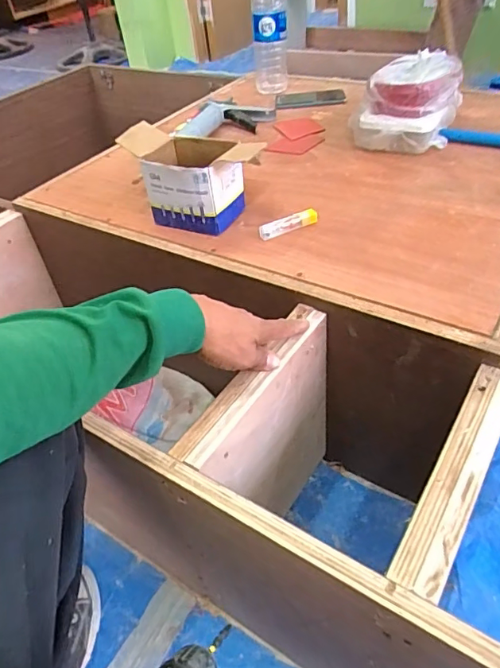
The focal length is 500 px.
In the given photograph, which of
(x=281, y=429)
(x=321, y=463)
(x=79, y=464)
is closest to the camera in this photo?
(x=79, y=464)

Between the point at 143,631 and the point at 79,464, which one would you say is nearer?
the point at 79,464

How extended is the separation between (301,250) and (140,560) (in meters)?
0.51

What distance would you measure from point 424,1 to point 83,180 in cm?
154.9

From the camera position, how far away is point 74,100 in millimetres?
1588

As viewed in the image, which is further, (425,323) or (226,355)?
(425,323)

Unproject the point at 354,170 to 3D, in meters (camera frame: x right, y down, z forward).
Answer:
(0.174, -0.273, 0.843)

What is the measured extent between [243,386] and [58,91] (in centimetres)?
141.6

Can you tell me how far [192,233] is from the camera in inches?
29.64

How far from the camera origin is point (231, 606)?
0.64 m

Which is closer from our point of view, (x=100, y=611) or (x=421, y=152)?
(x=100, y=611)

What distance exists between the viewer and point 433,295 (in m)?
0.60

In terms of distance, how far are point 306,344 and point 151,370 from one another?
211 mm

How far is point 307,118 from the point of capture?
1025 millimetres

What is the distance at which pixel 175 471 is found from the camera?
18.96 inches

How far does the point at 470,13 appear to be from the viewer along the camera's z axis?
143.5 cm

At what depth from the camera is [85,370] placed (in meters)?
0.40

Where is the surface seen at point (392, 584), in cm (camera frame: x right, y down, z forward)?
(10.9, 19.1, 38.6)

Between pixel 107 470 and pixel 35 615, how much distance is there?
210mm

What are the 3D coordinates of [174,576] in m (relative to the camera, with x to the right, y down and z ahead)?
(-0.107, 0.344, 0.715)

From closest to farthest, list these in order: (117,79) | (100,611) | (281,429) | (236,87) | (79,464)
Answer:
(79,464)
(281,429)
(100,611)
(236,87)
(117,79)

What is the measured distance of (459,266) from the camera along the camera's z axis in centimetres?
63.1

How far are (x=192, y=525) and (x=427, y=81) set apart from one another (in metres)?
0.74
